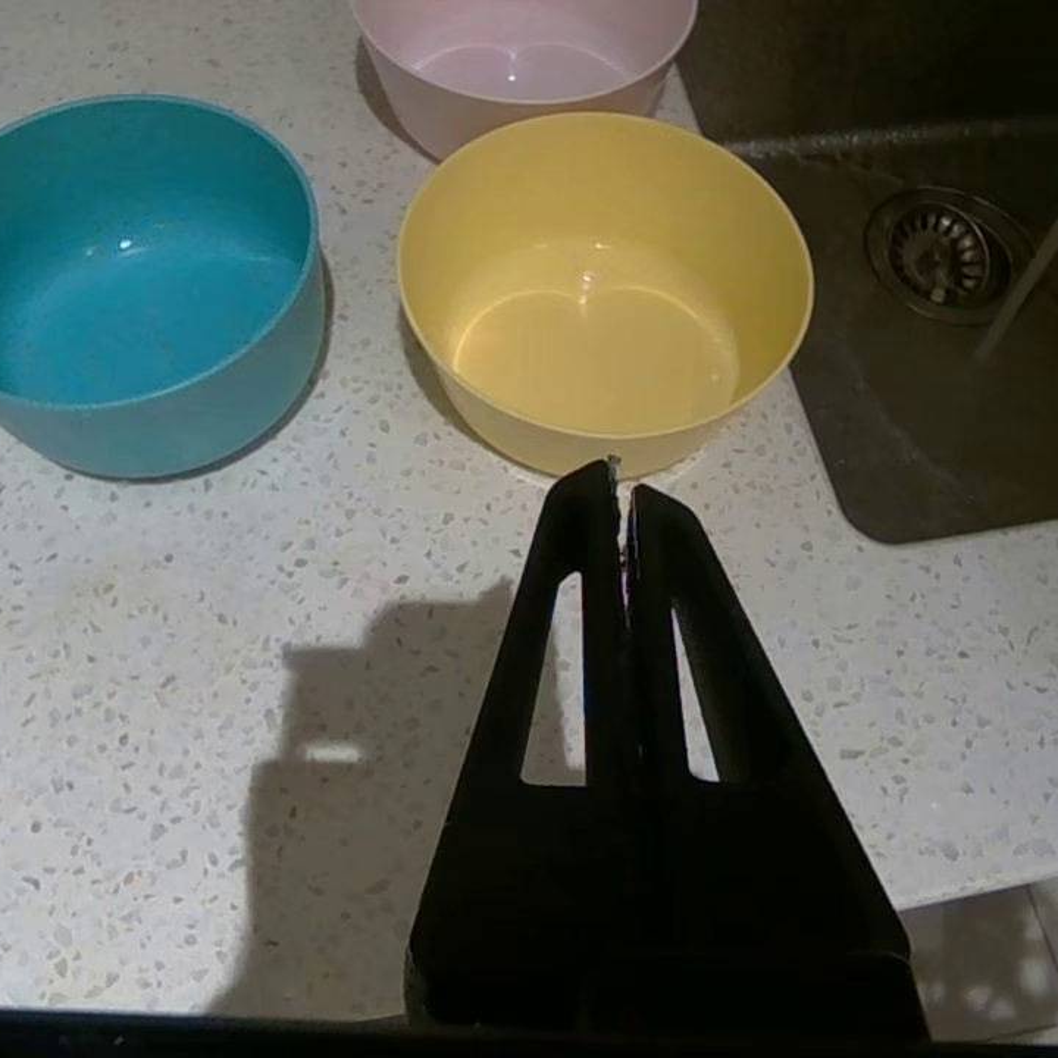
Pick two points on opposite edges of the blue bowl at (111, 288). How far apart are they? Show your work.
Physical size ≈ 12.2 cm
Edge pixels: (111, 97), (111, 479)
Size in pixels = 479 - 97 = 382 px
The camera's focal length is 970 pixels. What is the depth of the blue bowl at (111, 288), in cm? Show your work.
Distance = focal length × physical size / size in pixels = 970 × 12.2 / 382 = 31.0 cm
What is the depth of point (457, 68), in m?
0.39
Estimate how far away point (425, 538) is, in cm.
30.1
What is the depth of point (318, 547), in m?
0.30
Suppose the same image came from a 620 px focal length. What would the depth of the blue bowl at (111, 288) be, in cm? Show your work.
Distance = focal length × physical size / size in pixels = 620 × 12.2 / 382 = 19.8 cm
